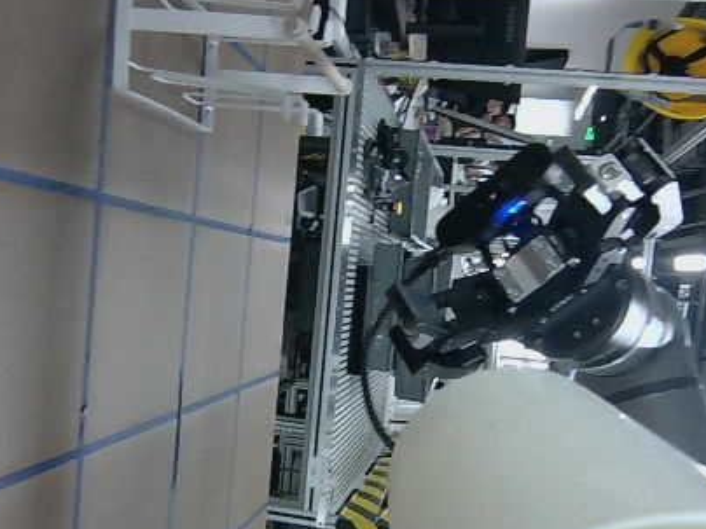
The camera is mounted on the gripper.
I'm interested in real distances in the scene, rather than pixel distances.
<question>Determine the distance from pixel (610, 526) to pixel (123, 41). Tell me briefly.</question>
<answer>The distance separating pixel (610, 526) and pixel (123, 41) is roughly 596 mm.</answer>
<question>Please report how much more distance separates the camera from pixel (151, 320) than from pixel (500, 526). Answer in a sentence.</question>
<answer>The depth gap between pixel (500, 526) and the farther pixel (151, 320) is 595 mm.</answer>
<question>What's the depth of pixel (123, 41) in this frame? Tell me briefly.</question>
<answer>The z-distance from the camera to pixel (123, 41) is 633 mm.</answer>
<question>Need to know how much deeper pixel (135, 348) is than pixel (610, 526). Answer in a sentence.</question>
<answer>In this image, pixel (135, 348) is behind pixel (610, 526) by roughly 582 mm.</answer>
